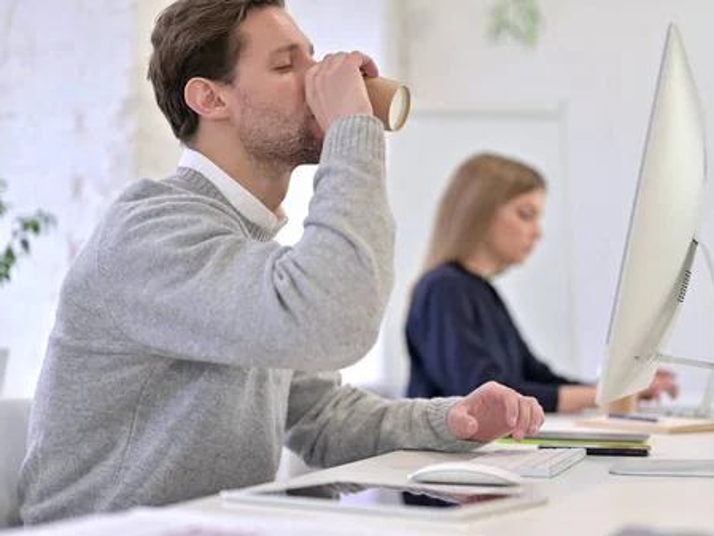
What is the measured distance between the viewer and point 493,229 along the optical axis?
315cm

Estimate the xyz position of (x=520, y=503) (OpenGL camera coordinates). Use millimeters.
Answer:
(151, -217, -1016)

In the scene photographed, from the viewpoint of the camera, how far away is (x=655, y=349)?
1373 mm

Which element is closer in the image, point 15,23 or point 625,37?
point 15,23

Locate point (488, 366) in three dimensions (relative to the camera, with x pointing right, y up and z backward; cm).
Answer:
(33, -25, -274)

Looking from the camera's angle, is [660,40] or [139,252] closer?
[139,252]

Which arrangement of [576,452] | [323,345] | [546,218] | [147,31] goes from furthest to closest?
[546,218] > [147,31] > [576,452] > [323,345]

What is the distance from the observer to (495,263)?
317 centimetres

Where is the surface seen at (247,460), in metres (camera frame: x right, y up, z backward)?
(-0.14, -0.24, -1.40)

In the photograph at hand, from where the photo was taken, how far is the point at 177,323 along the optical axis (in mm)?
1229

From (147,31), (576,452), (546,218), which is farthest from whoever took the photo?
(546,218)

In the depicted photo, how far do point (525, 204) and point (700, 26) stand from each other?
5.13 ft

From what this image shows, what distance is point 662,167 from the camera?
1.27m

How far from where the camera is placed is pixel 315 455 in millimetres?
1686

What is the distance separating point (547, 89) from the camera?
4426 millimetres

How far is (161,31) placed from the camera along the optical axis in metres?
1.59

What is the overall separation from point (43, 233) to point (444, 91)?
7.29 feet

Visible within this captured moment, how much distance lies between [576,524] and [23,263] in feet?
6.86

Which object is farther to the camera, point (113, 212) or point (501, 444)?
point (501, 444)

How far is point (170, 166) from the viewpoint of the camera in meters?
2.82

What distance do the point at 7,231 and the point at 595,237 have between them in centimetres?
244

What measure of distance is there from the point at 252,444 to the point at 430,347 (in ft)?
4.84

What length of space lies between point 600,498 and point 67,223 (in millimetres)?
1914
